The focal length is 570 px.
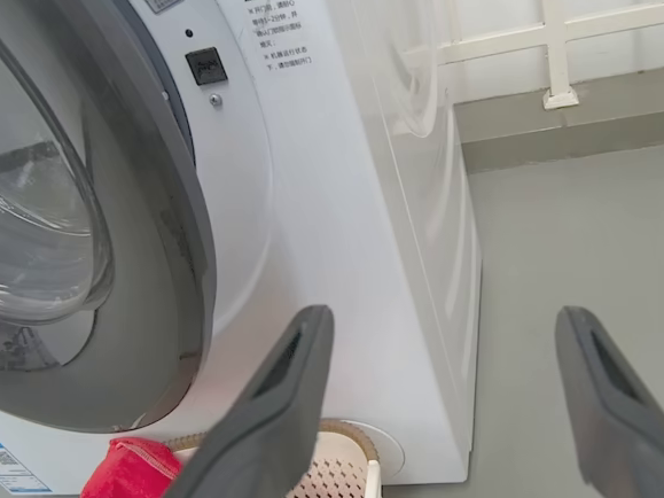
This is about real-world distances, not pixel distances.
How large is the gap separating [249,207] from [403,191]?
0.121m

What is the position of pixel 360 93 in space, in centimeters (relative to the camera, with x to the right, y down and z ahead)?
(1.8, -10.3, 38.2)

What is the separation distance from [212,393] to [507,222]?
2.207 feet

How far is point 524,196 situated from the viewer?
1106mm

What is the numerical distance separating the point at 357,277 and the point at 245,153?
0.124 meters

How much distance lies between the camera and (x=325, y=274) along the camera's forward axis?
0.455 meters

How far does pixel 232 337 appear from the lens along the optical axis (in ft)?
1.717

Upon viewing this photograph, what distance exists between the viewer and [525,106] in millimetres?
1294

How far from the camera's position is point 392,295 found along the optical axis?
0.449 meters

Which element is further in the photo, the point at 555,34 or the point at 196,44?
the point at 555,34

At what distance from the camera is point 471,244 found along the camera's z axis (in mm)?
806

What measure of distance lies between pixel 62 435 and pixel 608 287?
0.737 m

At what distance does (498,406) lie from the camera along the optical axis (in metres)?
0.669

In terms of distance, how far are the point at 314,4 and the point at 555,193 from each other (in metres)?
0.859

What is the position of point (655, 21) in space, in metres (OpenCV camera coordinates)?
(0.689, -0.495, 1.141)

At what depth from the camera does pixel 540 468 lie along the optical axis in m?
0.576

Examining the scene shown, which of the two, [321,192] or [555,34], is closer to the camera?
[321,192]

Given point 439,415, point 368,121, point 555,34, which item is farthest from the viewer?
point 555,34

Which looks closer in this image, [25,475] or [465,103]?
[25,475]

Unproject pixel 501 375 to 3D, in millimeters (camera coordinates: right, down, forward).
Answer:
(218, 166, 710)

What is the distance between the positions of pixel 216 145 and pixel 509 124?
3.103 ft

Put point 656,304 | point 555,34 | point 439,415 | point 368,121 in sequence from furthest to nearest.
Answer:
point 555,34, point 656,304, point 439,415, point 368,121

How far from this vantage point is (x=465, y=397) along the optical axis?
602mm
